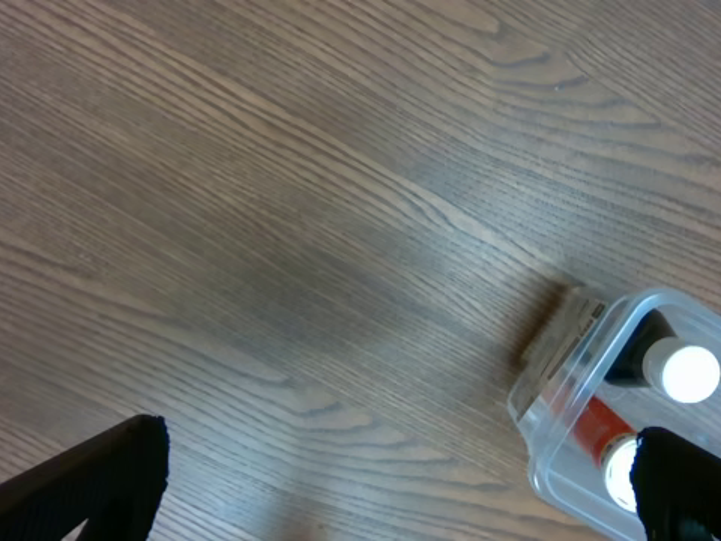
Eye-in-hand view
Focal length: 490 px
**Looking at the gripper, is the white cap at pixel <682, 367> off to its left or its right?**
right

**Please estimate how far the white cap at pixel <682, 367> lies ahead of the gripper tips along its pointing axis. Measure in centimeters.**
roughly 12.4 centimeters

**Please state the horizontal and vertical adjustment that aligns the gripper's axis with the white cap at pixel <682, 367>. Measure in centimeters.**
14.0 centimeters to the right, then 7.5 centimeters down

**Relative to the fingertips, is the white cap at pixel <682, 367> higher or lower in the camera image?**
higher

